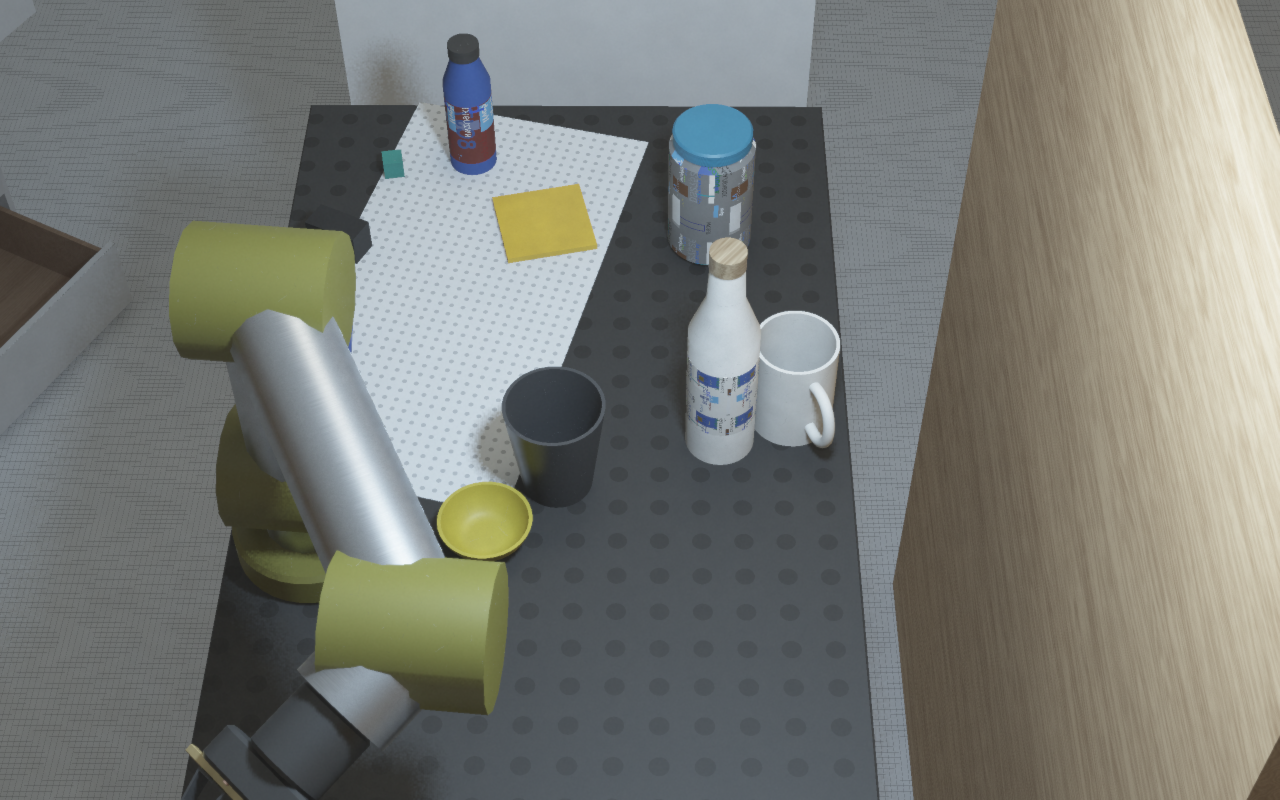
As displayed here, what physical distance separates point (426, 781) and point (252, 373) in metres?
0.348

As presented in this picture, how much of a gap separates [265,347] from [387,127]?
654 millimetres

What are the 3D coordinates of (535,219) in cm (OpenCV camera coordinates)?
(-10.1, -17.4, 178.0)

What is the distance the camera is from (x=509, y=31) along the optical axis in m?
2.130

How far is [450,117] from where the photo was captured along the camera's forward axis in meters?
1.782

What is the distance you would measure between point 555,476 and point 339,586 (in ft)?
1.204

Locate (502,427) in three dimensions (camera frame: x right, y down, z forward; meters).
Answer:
(-0.121, 0.024, 1.621)

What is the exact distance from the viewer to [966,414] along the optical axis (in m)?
1.973

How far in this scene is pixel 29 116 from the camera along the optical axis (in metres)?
3.210

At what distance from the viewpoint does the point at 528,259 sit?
69.01 inches

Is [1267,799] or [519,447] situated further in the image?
[519,447]

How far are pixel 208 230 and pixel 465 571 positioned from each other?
320 millimetres

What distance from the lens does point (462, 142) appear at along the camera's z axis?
1.798m

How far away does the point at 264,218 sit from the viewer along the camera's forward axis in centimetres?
304.5

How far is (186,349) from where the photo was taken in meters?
1.306

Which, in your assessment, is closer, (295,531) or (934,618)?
(295,531)

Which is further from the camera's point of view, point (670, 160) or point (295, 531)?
point (670, 160)

